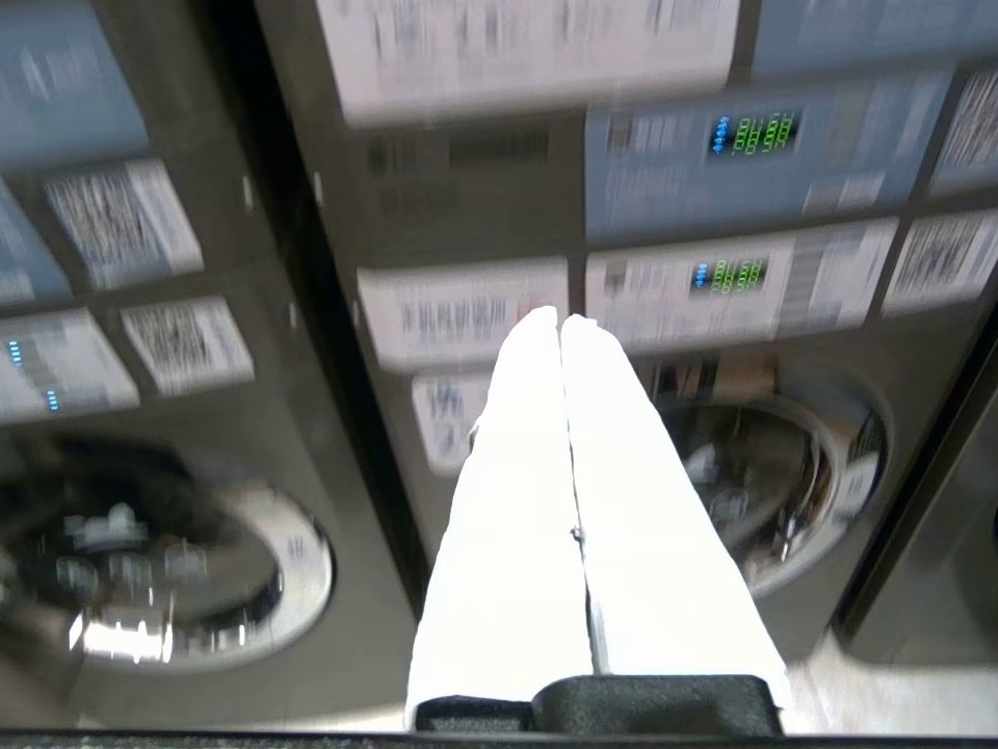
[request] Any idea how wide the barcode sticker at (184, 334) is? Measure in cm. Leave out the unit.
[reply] 9.7
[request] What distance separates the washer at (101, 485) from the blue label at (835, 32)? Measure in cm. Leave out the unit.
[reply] 85.3
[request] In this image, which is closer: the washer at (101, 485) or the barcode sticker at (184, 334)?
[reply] barcode sticker
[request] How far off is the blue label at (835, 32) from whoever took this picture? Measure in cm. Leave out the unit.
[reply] 48.3
